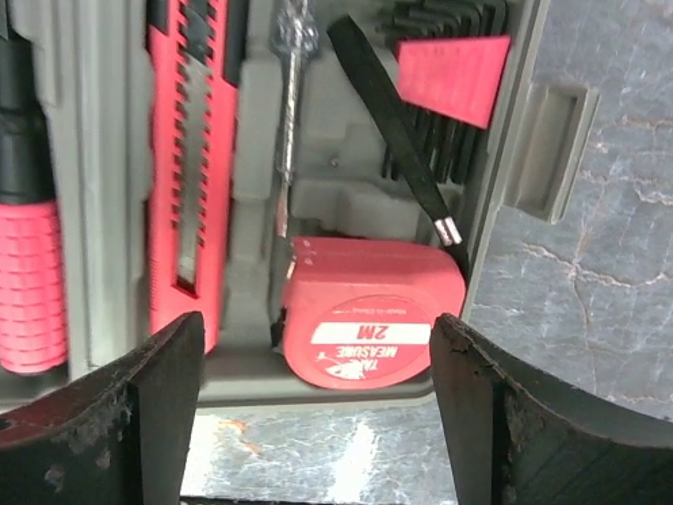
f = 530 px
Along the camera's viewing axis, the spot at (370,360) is 183 mm out.
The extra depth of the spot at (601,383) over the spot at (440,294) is 93 mm.
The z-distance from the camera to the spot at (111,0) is 131 mm.
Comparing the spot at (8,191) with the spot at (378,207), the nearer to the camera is the spot at (8,191).
